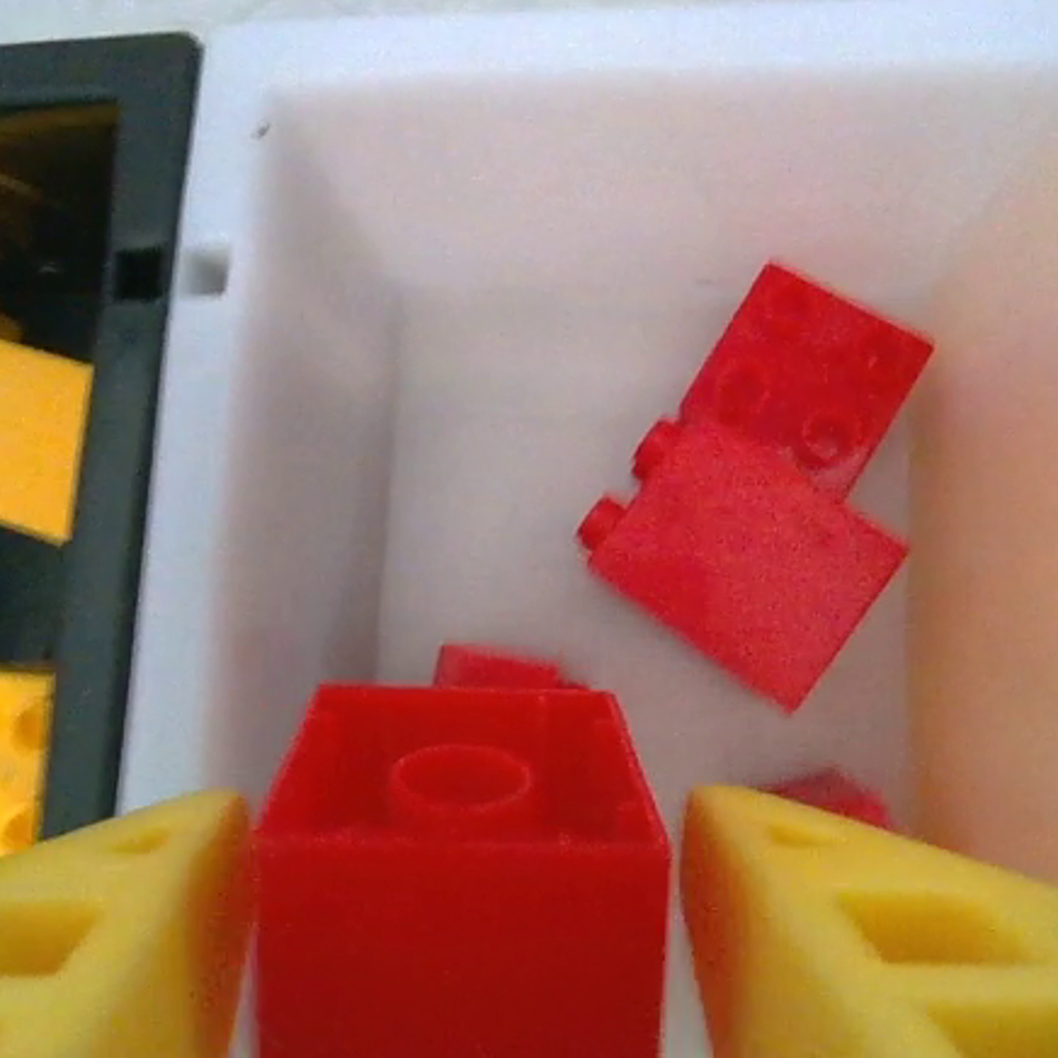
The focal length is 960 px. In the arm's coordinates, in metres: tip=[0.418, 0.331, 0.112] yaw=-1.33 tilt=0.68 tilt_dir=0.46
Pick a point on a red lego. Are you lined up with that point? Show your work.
Red lego: at (464, 852)
Where the gripper would land if it went straight down: (465, 838)
Gap right in the image ≈ 0.003 m
Gap up in the image ≈ 0.002 m
Image right, in the arm's axes = (cos(yaw), sin(yaw)) = (cos(-1.33), sin(-1.33)) = (0.238, -0.971)
Image up, in the arm's axes = (-sin(yaw), cos(yaw)) = (0.971, 0.238)
Move = gap right × image right + gap up × image up = 0.003 × (0.238, -0.971) + 0.002 × (0.971, 0.238) = (0.003, -0.002) m
New position = tip + move = (0.418, 0.331) + (0.003, -0.002) = (0.421, 0.329) m
Distance to move = √(0.003² + (-0.002)²) = 0.004 m
Lined up (within 0.02 m)? 0.004 < 0.02, so yes
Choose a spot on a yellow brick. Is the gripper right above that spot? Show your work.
Yellow brick: at (6, 445)
Where the gripper would land if it went straight down: (465, 838)
Gap right in the image ≈ -0.093 m
Gap up in the image ≈ 0.057 m
Image right, in the arm's axes = (cos(yaw), sin(yaw)) = (cos(-1.33), sin(-1.33)) = (0.238, -0.971)
Image up, in the arm's axes = (-sin(yaw), cos(yaw)) = (0.971, 0.238)
Move = gap right × image right + gap up × image up = -0.093 × (0.238, -0.971) + 0.057 × (0.971, 0.238) = (0.033, 0.104) m
New position = tip + move = (0.418, 0.331) + (0.033, 0.104) = (0.451, 0.435) m
Distance to move = √(0.033² + 0.104²) = 0.109 m
Lined up (within 0.02 m)? 0.109 ≥ 0.02, so no
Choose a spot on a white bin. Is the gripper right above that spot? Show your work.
White bin: at (474, 239)
Where the gripper would land if it went straight down: (465, 838)
Gap right in the image ≈ -0.005 m
Gap up in the image ≈ 0.087 m
Image right, in the arm's axes = (cos(yaw), sin(yaw)) = (cos(-1.33), sin(-1.33)) = (0.238, -0.971)
Image up, in the arm's axes = (-sin(yaw), cos(yaw)) = (0.971, 0.238)
Move = gap right × image right + gap up × image up = -0.005 × (0.238, -0.971) + 0.087 × (0.971, 0.238) = (0.083, 0.026) m
New position = tip + move = (0.418, 0.331) + (0.083, 0.026) = (0.501, 0.357) m
Distance to move = √(0.083² + 0.026²) = 0.087 m
Lined up (within 0.02 m)? 0.087 ≥ 0.02, so no
